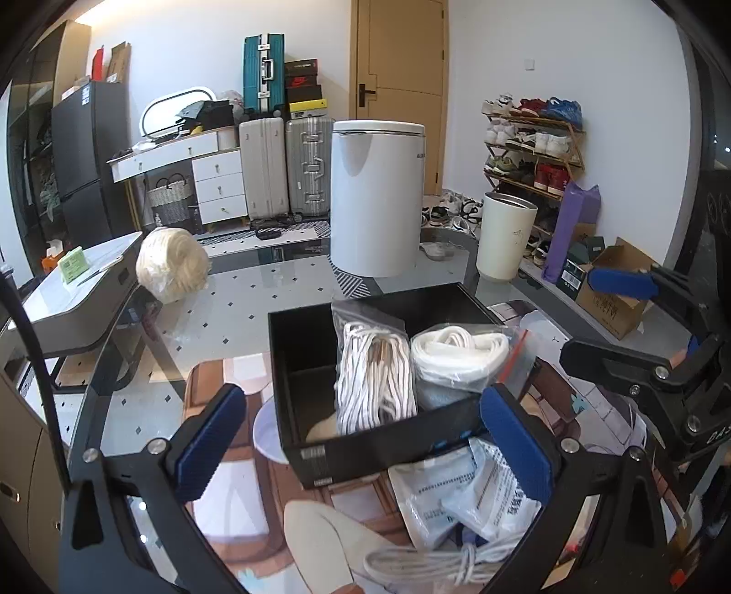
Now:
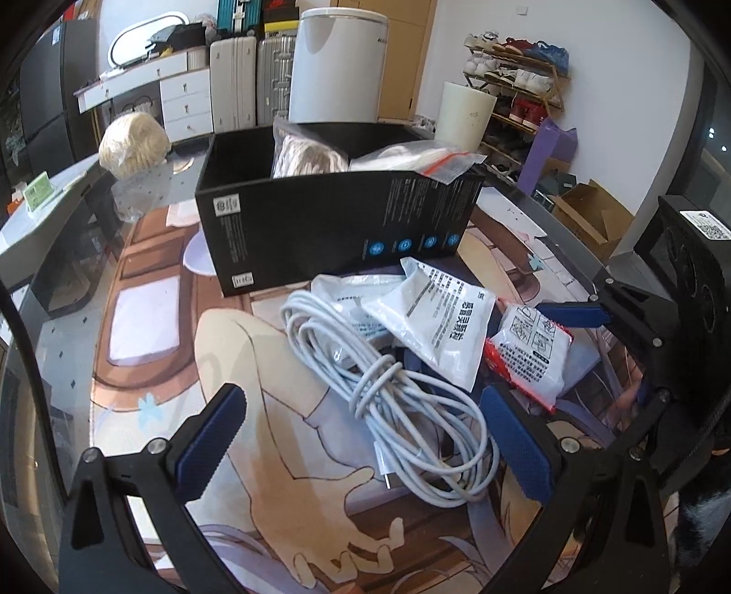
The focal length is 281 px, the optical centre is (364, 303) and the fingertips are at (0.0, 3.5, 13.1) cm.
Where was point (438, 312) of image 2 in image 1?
[500, 493]
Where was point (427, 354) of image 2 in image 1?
[489, 532]
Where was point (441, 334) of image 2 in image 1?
[501, 513]
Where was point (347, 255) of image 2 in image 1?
[417, 452]
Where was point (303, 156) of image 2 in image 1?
[368, 358]
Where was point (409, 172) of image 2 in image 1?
[478, 392]
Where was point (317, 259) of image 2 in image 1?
[390, 460]
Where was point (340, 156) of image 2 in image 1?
[400, 338]
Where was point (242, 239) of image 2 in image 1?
[326, 463]
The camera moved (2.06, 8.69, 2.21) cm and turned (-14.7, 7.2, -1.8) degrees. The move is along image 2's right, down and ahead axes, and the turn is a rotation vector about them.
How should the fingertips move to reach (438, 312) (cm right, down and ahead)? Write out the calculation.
Same point in image 1: (500, 493)
Lens distortion: too large to triangulate
Depth by eye ≈ 14.5 cm
Right of the camera = (x − centre x) × depth ÷ focal length = (438 − 364) × 14.5 ÷ 281 = 3.8 cm
Down from the camera = (y − centre y) × depth ÷ focal length = (312 − 303) × 14.5 ÷ 281 = 0.5 cm
From the fingertips = (right, down, depth) − fingertips = (3.8, 0.5, 14.5) − (0.0, 3.5, 13.1) = (3.8, -3.0, 1.4) cm
Between the fingers? no
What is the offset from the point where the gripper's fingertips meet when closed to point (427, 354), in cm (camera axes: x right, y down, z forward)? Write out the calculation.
Same point in image 1: (489, 532)
Lens distortion: too large to triangulate
Depth by eye ≈ 12.4 cm
Right of the camera = (x − centre x) × depth ÷ focal length = (427 − 364) × 12.4 ÷ 281 = 2.8 cm
Down from the camera = (y − centre y) × depth ÷ focal length = (354 − 303) × 12.4 ÷ 281 = 2.3 cm
From the fingertips = (right, down, depth) − fingertips = (2.8, 2.3, 12.4) − (0.0, 3.5, 13.1) = (2.8, -1.2, -0.7) cm
Between the fingers? maybe
